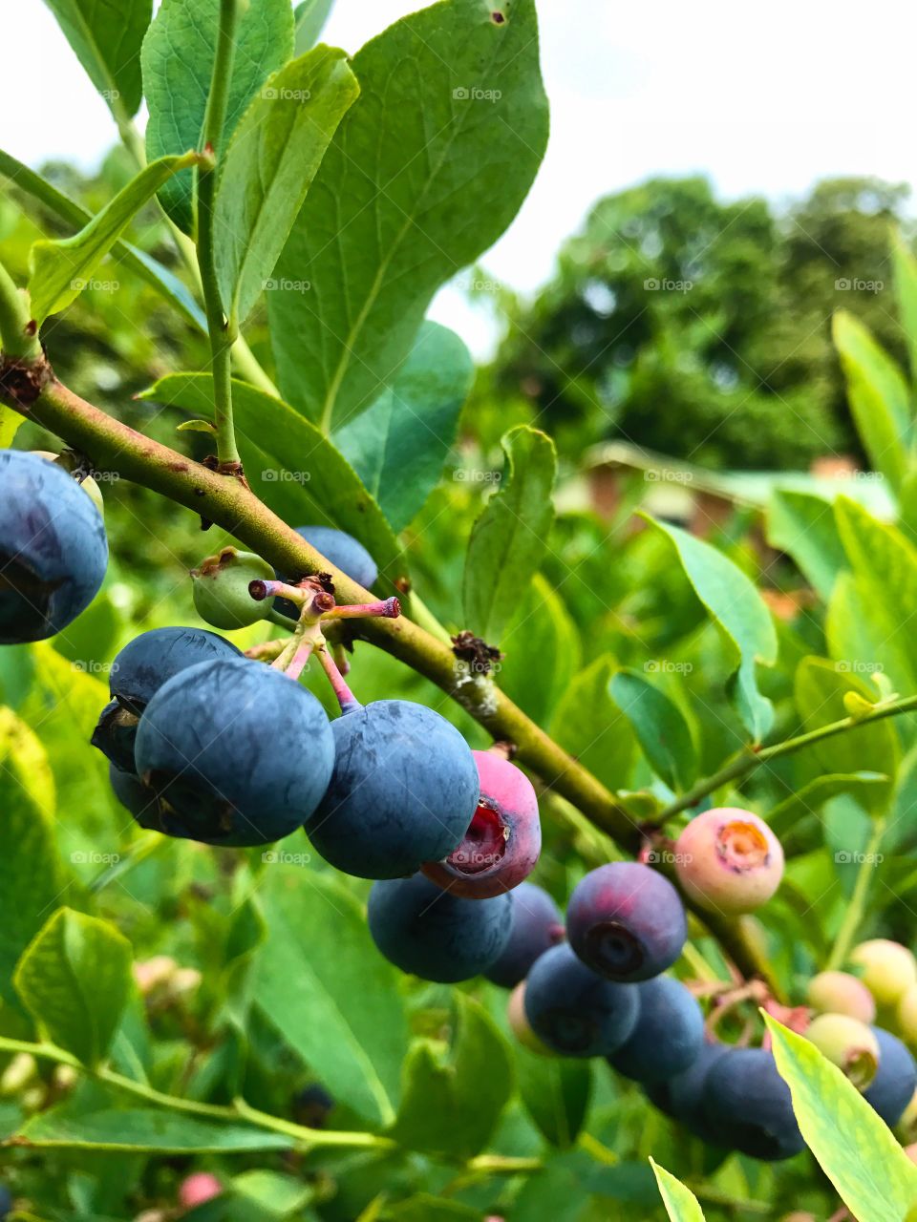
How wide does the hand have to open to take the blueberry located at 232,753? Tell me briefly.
Best guess: 1.5 cm.
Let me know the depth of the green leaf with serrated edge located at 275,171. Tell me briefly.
12.9 cm from the camera.
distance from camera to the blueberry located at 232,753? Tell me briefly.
11.7 cm or so.
